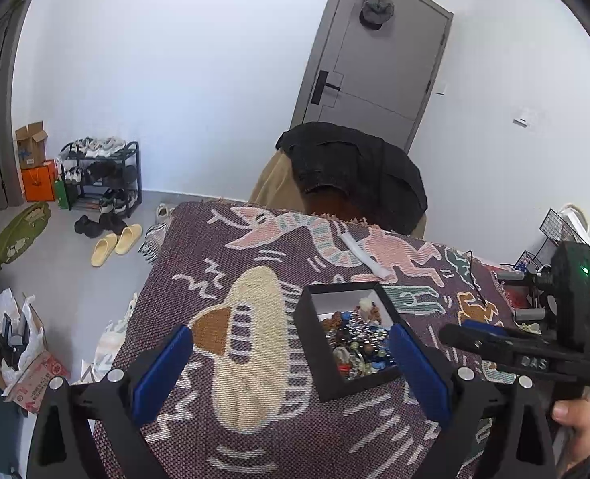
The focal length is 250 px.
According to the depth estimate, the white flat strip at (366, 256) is 0.432 meters from the camera.
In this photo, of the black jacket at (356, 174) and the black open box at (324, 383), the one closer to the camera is the black open box.
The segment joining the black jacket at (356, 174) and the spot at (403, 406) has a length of 0.561 meters.
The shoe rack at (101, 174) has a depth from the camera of 1.270 meters.
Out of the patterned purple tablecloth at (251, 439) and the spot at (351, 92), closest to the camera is the patterned purple tablecloth at (251, 439).
